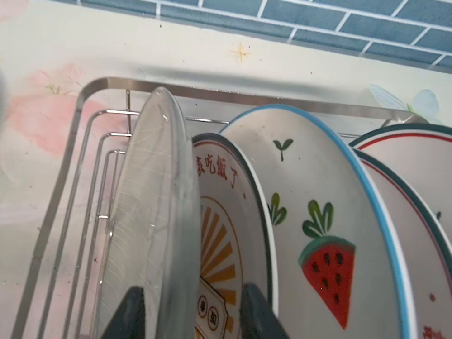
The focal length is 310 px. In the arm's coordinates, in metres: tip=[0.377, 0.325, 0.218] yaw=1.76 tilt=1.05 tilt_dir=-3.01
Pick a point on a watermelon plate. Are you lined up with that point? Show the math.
Watermelon plate: pixel (320, 217)
Going straight down, the gripper lands at: (185, 301)
Gap right in the image ≈ 0.074 m
Gap up in the image ≈ 0.039 m
Image right, in the arm's axes = (cos(yaw), sin(yaw)) = (cos(1.76), sin(1.76)) = (-0.188, 0.982)
Image up, in the arm's axes = (-sin(yaw), cos(yaw)) = (-0.982, -0.188)
Move = gap right * image right + gap up * image up = 0.074 * (-0.188, 0.982) + 0.039 * (-0.982, -0.188) = (-0.052, 0.065) m
New position = tip + move = (0.377, 0.325) + (-0.052, 0.065) = (0.325, 0.390) m
Distance to move = sqrt((-0.052)^2 + 0.065^2) = 0.083 m
Lined up (within 0.02 m)? 0.083 >= 0.02, so no
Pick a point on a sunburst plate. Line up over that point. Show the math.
Sunburst plate: pixel (222, 241)
Going straight down, the gripper lands at: (185, 301)
Gap right in the image ≈ 0.030 m
Gap up in the image ≈ 0.037 m
Image right, in the arm's axes = (cos(yaw), sin(yaw)) = (cos(1.76), sin(1.76)) = (-0.188, 0.982)
Image up, in the arm's axes = (-sin(yaw), cos(yaw)) = (-0.982, -0.188)
Move = gap right * image right + gap up * image up = 0.030 * (-0.188, 0.982) + 0.037 * (-0.982, -0.188) = (-0.042, 0.023) m
New position = tip + move = (0.377, 0.325) + (-0.042, 0.023) = (0.335, 0.348) m
Distance to move = sqrt((-0.042)^2 + 0.023^2) = 0.048 m
Lined up before the move (within 0.02 m)? 0.048 >= 0.02, so no
